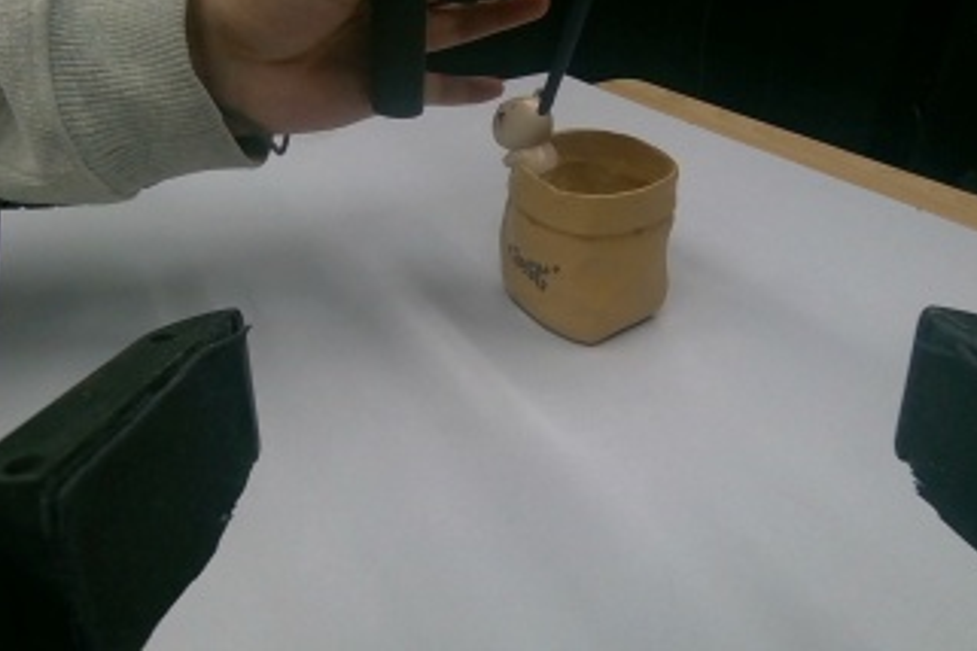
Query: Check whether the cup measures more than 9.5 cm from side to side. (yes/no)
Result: no
